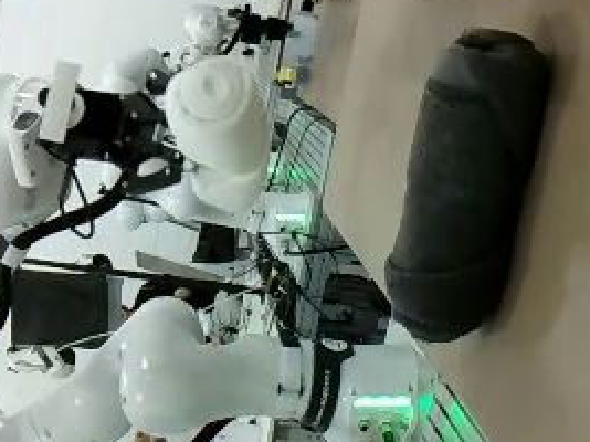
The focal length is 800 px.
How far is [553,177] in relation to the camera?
1.594 ft

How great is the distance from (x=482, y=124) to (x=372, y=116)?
54.2 cm

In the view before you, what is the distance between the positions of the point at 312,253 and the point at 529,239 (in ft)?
5.161

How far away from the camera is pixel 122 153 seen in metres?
0.831

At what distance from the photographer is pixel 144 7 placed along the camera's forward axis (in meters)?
4.140

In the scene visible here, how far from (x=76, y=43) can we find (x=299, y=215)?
2506 millimetres

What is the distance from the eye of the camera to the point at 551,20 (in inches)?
20.61

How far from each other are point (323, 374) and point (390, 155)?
0.316 metres

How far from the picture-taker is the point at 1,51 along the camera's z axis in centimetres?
405.2

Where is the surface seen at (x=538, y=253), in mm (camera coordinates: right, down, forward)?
(153, 20, 491)

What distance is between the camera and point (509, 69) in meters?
0.481

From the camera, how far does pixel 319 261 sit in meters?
2.090

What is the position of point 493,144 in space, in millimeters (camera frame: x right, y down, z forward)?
(124, -49, 492)

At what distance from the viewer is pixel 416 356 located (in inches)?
41.93

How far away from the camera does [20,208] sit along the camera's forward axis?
85.9cm

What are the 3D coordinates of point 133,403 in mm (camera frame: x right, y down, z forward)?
(-201, 222, 957)
